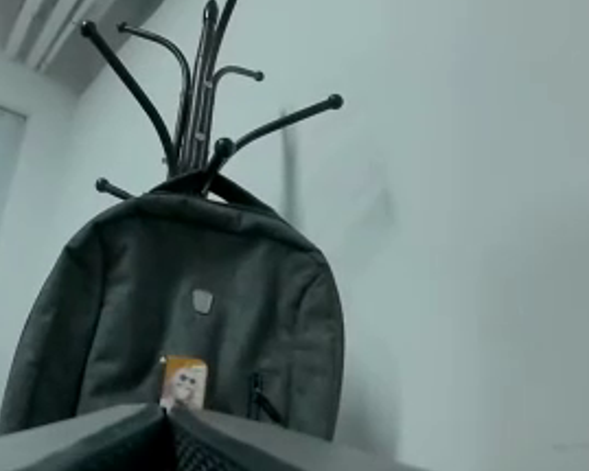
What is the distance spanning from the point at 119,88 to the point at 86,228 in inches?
59.23

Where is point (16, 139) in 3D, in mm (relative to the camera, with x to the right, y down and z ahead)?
(-1646, -634, 1495)

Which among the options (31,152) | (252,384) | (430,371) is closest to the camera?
(252,384)

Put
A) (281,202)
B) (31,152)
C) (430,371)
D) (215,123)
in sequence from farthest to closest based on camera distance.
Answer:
(31,152) → (215,123) → (281,202) → (430,371)

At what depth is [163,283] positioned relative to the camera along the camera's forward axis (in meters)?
0.294

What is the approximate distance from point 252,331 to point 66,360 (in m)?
0.177

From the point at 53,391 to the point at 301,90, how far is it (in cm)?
70.0

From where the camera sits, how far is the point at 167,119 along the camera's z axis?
3.296 ft

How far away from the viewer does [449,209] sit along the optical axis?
49.1 centimetres

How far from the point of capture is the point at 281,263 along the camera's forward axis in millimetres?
345

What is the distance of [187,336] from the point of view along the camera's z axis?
0.292m

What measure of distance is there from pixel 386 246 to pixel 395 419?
246mm

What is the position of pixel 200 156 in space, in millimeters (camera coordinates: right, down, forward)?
(-123, -109, 432)

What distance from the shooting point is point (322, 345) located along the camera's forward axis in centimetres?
32.0

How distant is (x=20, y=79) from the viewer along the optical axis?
1530 millimetres

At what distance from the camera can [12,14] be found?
1.468 meters

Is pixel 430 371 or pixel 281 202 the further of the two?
pixel 281 202

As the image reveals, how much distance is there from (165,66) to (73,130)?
3.603 ft

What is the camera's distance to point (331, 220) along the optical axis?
1.929ft

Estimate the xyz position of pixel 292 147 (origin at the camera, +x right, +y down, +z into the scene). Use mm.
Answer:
(0, -177, 680)

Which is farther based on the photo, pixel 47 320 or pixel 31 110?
pixel 31 110

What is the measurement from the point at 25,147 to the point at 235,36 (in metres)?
1.581

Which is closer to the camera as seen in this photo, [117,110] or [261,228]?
[261,228]
